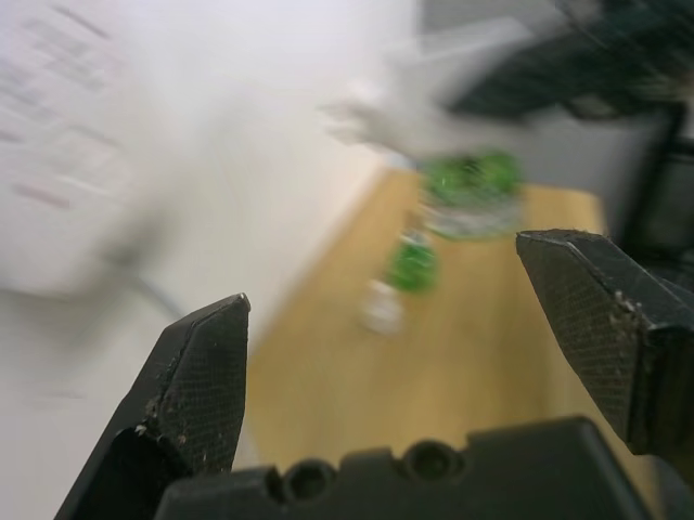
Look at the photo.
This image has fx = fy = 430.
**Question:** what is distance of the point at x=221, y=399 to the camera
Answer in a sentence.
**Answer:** The camera sees the point at x=221, y=399 at a depth of 8.3cm.

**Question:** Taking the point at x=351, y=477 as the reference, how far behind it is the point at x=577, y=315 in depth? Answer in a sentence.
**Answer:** Compared with the point at x=351, y=477, the point at x=577, y=315 is farther from the lens by 2.2cm.

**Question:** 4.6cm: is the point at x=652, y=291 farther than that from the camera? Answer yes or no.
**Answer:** Yes.

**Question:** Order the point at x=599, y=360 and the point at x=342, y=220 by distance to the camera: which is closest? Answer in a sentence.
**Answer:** Between the point at x=599, y=360 and the point at x=342, y=220, the one more in the foreground is the point at x=599, y=360.

